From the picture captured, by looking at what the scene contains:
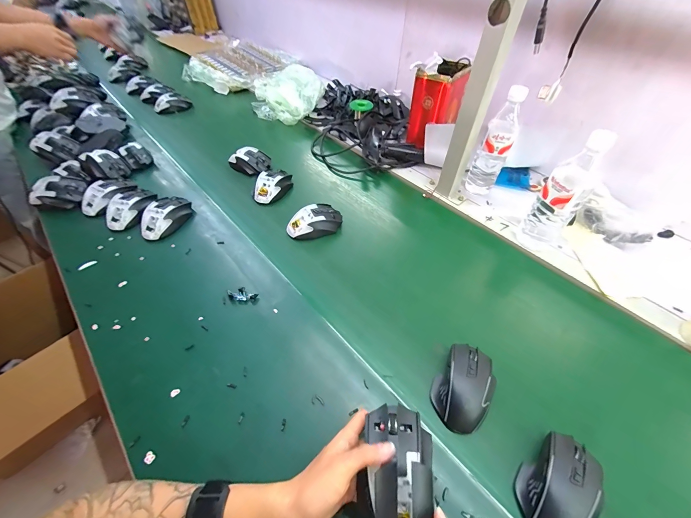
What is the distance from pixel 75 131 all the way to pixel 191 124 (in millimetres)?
302

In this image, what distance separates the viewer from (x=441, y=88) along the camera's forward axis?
2.274 ft

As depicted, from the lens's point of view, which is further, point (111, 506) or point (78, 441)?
point (78, 441)

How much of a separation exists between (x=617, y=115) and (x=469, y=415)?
690 mm

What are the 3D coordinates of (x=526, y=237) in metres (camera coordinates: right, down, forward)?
(0.370, -0.043, 0.605)

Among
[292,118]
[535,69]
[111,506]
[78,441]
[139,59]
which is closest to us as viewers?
[111,506]

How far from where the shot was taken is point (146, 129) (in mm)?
894

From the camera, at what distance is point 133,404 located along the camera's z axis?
0.39 m

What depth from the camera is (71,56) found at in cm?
87.0

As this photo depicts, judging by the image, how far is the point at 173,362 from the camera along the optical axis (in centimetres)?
43.5

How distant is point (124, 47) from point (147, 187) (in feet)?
2.64

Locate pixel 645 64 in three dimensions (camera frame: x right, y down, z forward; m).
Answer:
(0.564, -0.365, 0.556)

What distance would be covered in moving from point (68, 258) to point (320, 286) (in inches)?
18.67

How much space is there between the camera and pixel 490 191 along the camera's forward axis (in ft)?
2.36

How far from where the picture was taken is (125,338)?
0.46 meters

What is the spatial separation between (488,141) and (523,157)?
0.19 metres

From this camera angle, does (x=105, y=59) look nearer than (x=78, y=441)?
No

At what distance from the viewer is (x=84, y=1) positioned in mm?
1882

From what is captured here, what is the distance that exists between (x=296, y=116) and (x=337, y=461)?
0.89 m

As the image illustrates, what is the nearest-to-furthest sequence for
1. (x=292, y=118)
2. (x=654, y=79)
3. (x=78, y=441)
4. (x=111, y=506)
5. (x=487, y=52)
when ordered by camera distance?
1. (x=111, y=506)
2. (x=487, y=52)
3. (x=654, y=79)
4. (x=292, y=118)
5. (x=78, y=441)

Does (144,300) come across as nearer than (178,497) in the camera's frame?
No

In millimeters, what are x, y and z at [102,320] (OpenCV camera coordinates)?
(-391, 98, 477)

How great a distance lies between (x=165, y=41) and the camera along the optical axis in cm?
144.3
